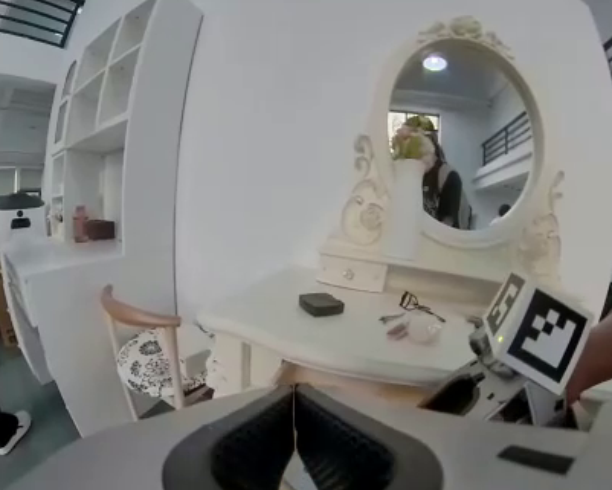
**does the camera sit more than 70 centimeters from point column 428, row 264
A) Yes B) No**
B)

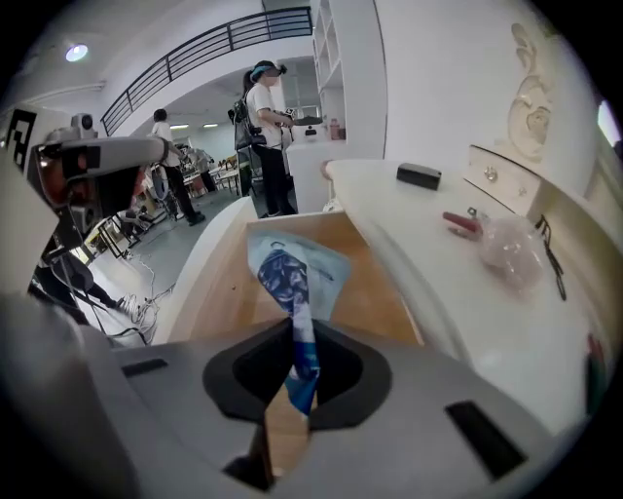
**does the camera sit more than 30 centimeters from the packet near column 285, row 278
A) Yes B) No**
B)

